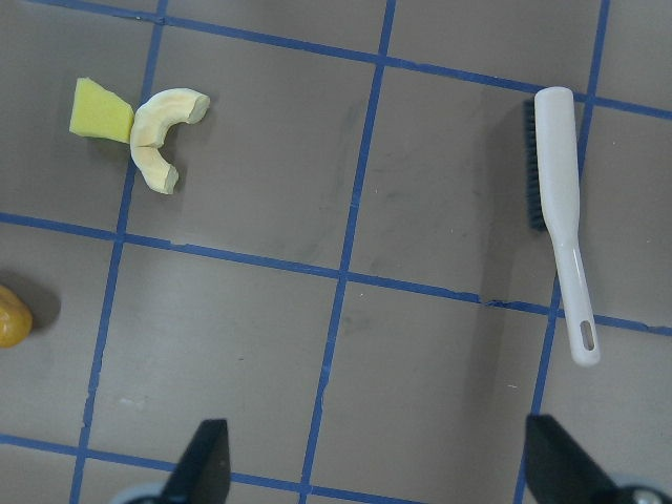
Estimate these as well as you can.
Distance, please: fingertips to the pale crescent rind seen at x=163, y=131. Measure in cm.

The gap is 44.2 cm.

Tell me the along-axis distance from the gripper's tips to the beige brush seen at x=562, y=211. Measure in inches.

Close to 13.4 in.

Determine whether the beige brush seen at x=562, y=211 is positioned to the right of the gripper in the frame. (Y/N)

Y

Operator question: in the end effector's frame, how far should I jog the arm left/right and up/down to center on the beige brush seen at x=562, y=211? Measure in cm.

Move the gripper 21.4 cm right and 6.8 cm up.

